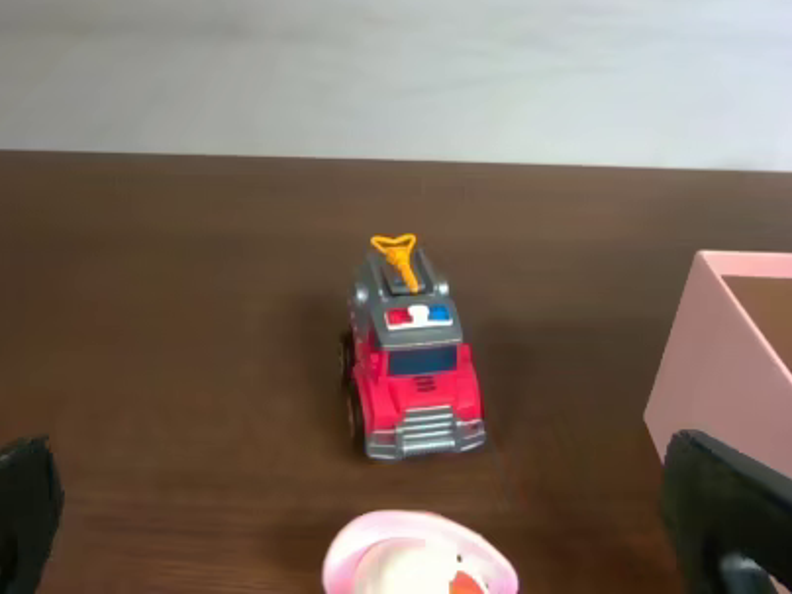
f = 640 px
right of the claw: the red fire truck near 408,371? Yes.
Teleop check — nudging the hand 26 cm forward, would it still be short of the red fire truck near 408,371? No.
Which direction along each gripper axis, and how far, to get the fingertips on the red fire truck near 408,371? 2.1 cm to the right, then 11.3 cm down, then 17.0 cm forward.
